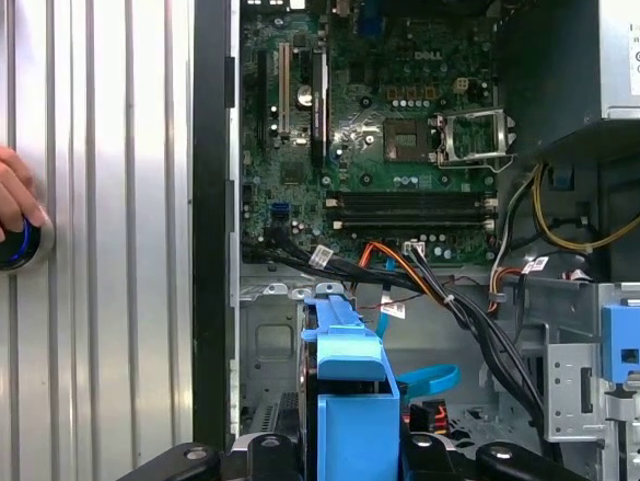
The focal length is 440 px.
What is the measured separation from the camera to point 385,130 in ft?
1.370

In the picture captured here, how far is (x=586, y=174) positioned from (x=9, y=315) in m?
0.590

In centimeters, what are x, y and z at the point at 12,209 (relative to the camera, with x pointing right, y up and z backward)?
(-27.2, 2.7, -37.5)

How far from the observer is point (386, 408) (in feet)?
0.373

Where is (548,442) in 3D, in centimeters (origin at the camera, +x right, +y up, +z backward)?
(15.0, -13.2, -28.3)

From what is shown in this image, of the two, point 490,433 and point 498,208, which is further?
point 498,208

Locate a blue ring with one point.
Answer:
(12, 247)

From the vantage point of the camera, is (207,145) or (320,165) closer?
(207,145)

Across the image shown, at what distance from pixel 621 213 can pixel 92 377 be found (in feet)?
1.735

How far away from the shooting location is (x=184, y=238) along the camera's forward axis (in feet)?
1.410

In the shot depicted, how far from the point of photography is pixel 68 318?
422 mm

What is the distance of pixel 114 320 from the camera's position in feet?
1.390

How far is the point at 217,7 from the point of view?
0.261 metres

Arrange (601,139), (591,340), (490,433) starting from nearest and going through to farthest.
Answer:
(591,340)
(601,139)
(490,433)

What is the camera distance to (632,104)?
28.1cm

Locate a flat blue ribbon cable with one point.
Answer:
(433, 379)

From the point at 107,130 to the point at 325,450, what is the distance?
420 mm

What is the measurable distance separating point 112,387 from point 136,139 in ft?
0.812

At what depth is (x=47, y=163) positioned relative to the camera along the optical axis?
16.86 inches
